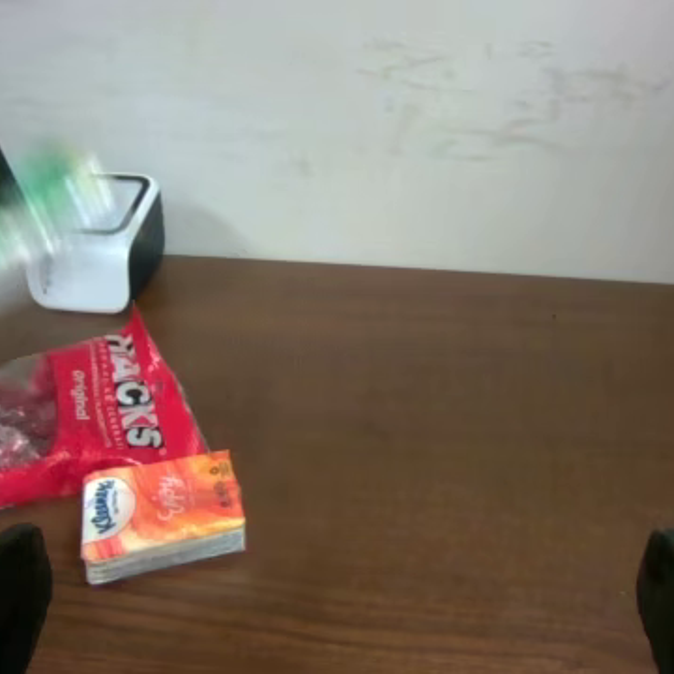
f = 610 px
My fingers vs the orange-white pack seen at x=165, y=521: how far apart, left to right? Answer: 3.3 in to the left.
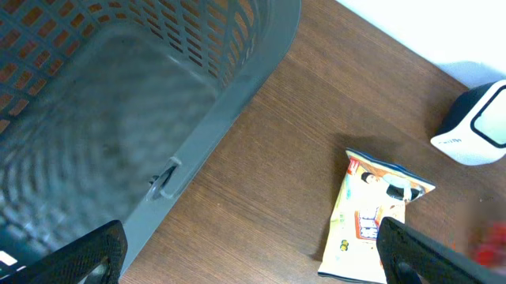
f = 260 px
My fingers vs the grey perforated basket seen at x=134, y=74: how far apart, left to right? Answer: 7.2 in to the left.
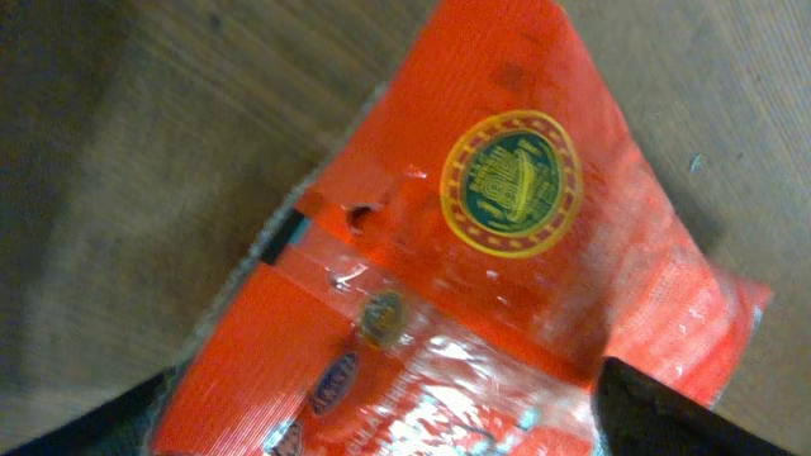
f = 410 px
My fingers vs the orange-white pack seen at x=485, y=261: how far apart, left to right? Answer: 0.8 in to the right.
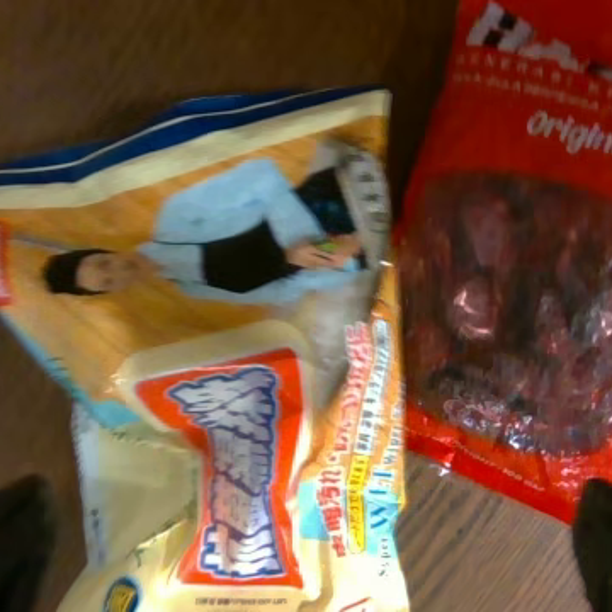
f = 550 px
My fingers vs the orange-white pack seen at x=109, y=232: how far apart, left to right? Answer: 2.4 in to the left.
